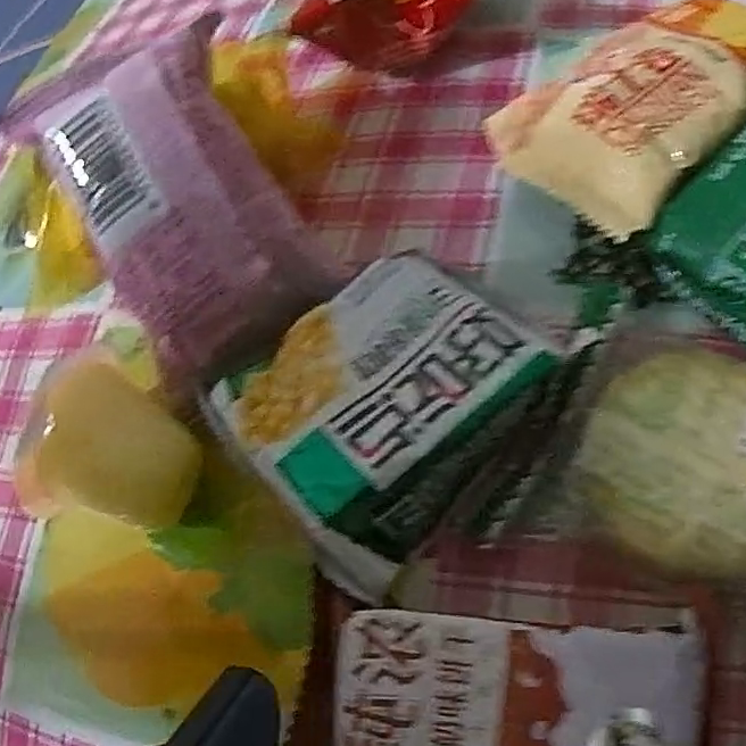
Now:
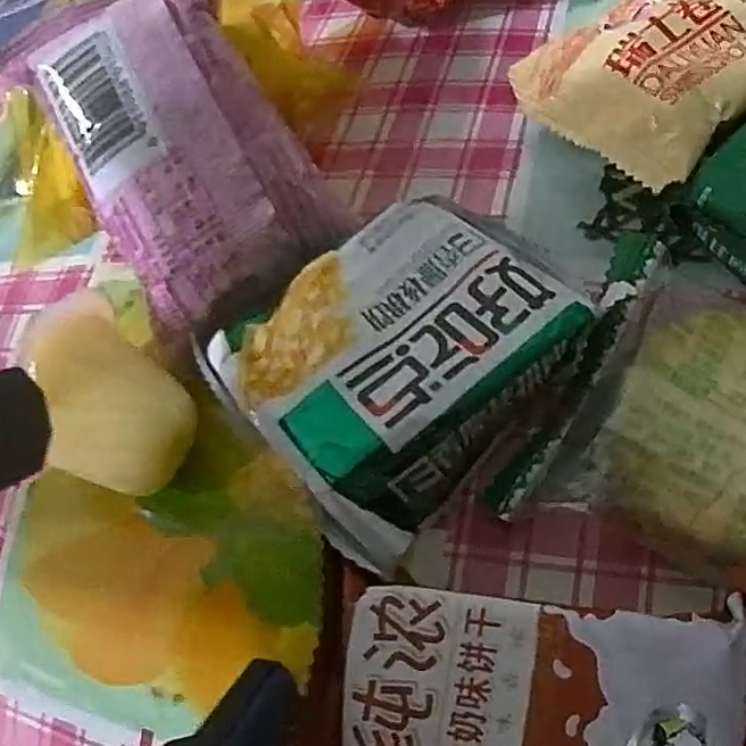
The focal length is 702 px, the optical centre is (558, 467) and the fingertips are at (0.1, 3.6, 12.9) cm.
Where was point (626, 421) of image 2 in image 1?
[591, 458]
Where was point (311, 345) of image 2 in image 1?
[305, 393]
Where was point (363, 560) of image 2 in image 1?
[354, 588]
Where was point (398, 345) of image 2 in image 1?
[383, 393]
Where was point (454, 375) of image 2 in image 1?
[433, 420]
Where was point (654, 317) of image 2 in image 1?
[616, 361]
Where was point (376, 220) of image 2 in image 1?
[364, 273]
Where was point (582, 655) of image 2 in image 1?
[546, 667]
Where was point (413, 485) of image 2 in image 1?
[399, 520]
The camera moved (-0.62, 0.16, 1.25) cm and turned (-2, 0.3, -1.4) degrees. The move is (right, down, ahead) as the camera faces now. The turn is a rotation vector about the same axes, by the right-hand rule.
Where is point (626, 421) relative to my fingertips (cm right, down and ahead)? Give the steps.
Match in image 1: (591, 458)
Lens distortion: small
Without the rotation = (591, 458) rotated by (2, -0.3, 1.4) degrees = (588, 434)
Parallax in x = 588 - 626 = -38 px
Pixels from centre = 588 - 558 = 30 px
Depth = (focal length · move right - pixels from centre · move ahead) / parallax = (702 · (-0.62) - 30 · 1.25) / (-38) = (-435.24 - 37.5) / (-38) = -472.74 / (-38) = 12.4 cm
Right of the camera = (x - centre x) · depth / focal length = (626 - 558) · 12.4 / 702 = 1.2 cm
Down from the camera = (y - centre y) · depth / focal length = (421 - 467) · 12.4 / 702 = -0.8 cm
From the fingertips = (right, down, depth) - fingertips = (1.2, -0.8, 12.4) - (0.1, 3.6, 12.9) = (1.1, -4.4, -0.5) cm
Is that point where the fingertips would close? no
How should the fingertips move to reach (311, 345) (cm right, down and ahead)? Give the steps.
Match in image 1: (305, 393)
Lens distortion: too large to triangulate
Depth ≈ 12.9 cm
Right of the camera ≈ -4.8 cm
Down from the camera ≈ -2.4 cm
From the fingertips = (right, down, depth) - fingertips = (-4.8, -2.4, 12.9) - (0.1, 3.6, 12.9) = (-4.9, -6.0, 0.0) cm
Is that point where the fingertips would close? no
